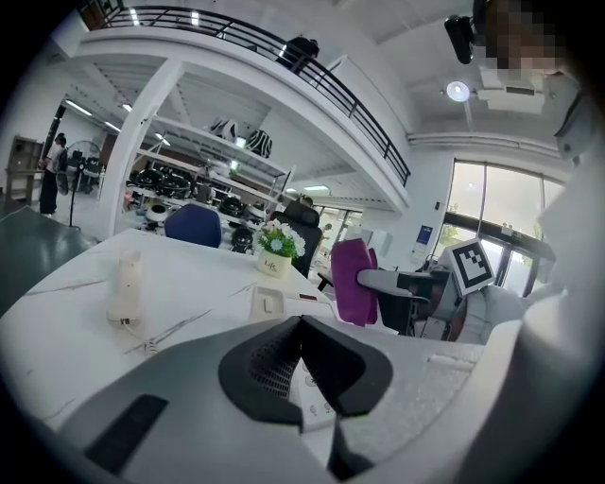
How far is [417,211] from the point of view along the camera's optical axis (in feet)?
10.01

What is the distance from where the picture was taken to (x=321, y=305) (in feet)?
0.87

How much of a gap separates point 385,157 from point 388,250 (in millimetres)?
2318

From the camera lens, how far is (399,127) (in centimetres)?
277.3

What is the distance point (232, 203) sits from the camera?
173.1 centimetres

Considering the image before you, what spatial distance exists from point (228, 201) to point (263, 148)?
825 mm

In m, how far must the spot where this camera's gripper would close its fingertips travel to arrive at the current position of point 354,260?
0.13

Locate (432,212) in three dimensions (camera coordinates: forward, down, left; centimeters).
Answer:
(274.8, -78.1, -326.8)

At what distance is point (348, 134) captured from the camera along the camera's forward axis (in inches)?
74.59

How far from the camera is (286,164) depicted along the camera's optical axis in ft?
12.98

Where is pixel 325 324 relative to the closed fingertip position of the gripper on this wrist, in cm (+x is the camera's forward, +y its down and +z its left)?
(-2.0, 0.3, -1.0)

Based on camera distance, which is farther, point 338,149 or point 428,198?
point 428,198

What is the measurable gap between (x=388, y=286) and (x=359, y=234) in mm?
4135

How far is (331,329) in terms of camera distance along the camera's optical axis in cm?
8.3

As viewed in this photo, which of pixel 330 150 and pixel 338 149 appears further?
pixel 330 150

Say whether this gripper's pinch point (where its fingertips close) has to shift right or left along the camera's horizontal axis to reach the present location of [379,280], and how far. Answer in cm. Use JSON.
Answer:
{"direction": "right", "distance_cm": 10.2}

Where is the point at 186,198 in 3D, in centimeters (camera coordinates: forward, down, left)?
(146.4, -57.2, 141.6)

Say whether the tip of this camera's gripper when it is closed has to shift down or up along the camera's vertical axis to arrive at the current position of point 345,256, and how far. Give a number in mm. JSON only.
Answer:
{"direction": "up", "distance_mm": 32}

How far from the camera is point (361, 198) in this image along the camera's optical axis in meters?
4.34

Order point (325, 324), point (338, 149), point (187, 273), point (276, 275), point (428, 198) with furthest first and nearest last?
1. point (428, 198)
2. point (338, 149)
3. point (276, 275)
4. point (187, 273)
5. point (325, 324)

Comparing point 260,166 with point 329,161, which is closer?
point 260,166

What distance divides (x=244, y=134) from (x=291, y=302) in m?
3.82

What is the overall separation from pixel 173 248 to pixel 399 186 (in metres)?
3.85

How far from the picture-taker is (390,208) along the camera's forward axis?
3.60 metres

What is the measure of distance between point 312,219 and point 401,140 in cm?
405.7

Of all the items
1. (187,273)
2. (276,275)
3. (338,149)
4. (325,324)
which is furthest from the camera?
(338,149)

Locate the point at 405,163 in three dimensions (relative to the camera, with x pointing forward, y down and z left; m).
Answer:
(2.998, -2.149, -2.783)
